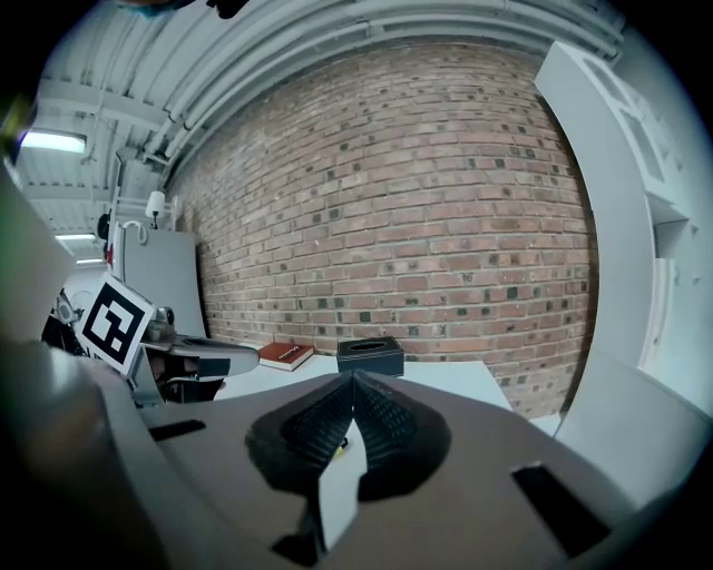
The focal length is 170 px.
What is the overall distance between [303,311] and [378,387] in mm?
666

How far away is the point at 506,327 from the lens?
0.456 metres

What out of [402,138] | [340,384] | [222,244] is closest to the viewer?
[340,384]

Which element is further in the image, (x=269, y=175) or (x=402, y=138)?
(x=269, y=175)

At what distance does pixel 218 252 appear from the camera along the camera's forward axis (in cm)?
88.8

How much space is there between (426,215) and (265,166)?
0.846 m

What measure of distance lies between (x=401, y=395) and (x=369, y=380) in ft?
0.091

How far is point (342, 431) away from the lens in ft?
0.291

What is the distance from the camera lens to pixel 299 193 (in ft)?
2.186

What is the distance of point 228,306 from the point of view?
883 mm

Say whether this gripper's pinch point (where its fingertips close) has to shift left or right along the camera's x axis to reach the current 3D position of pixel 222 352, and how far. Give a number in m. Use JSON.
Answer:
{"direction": "left", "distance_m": 0.127}

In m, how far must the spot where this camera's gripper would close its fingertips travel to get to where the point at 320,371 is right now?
0.529

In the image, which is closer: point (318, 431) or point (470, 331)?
point (318, 431)

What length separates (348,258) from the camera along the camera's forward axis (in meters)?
0.620

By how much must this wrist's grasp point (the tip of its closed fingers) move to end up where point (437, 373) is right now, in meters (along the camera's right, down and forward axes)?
(0.262, 0.225, 0.355)

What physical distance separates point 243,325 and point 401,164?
1.105m

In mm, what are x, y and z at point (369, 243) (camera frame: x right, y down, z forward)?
(48, -150, 589)

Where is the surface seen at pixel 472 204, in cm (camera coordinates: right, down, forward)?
(39.2, -27.1, 46.5)

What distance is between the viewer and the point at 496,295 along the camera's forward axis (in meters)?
0.464

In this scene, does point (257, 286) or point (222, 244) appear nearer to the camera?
point (257, 286)

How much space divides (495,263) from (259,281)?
3.277 feet

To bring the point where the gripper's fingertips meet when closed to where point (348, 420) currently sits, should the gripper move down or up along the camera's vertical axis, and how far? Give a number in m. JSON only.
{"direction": "down", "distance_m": 0.039}

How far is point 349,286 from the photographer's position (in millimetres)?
629

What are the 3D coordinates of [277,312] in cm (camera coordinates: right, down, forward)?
(-36.9, 13.0, 75.0)

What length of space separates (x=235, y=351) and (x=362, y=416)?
0.488 feet

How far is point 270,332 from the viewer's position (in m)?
0.780

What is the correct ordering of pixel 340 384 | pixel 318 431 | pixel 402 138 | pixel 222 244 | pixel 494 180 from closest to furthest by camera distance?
1. pixel 318 431
2. pixel 340 384
3. pixel 494 180
4. pixel 402 138
5. pixel 222 244
